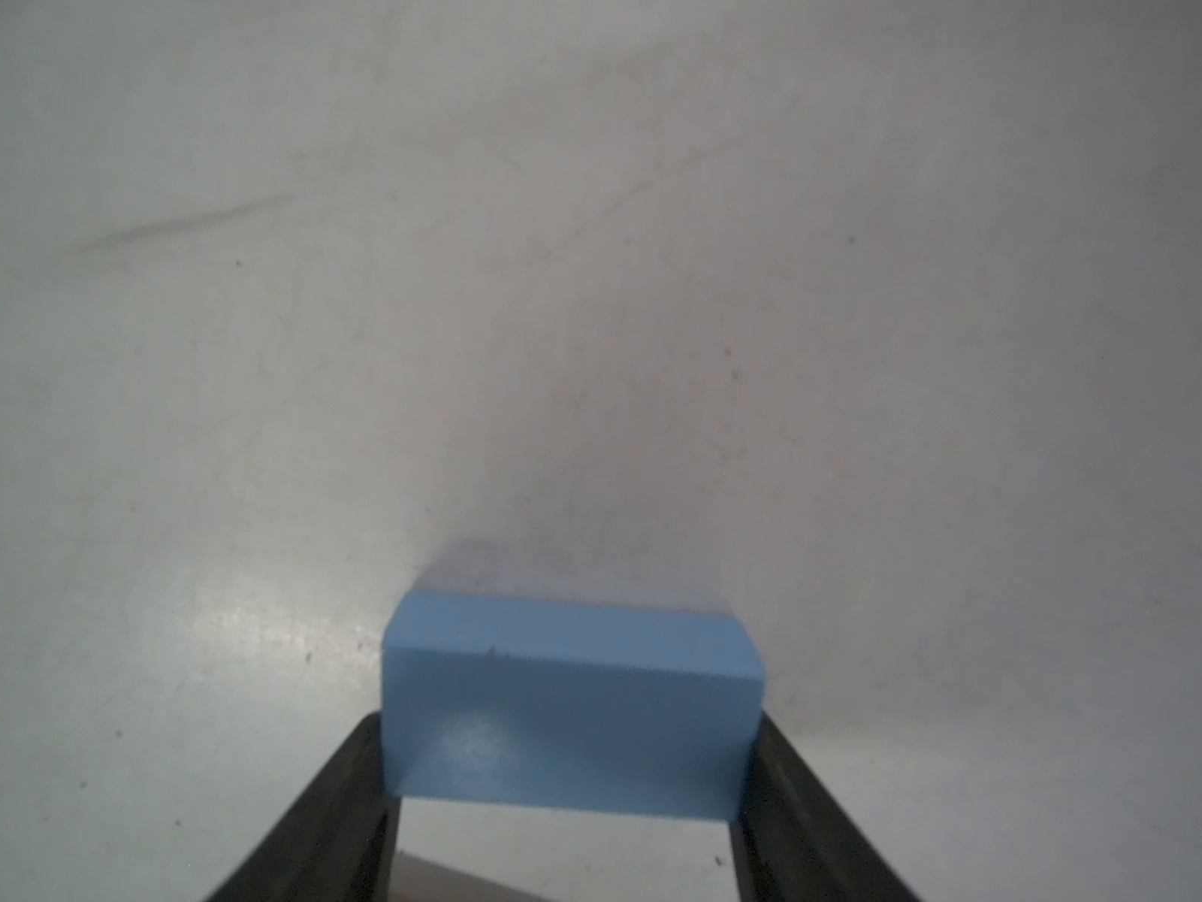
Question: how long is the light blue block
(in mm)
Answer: ~60 millimeters.

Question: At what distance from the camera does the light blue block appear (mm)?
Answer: ~79 millimeters.

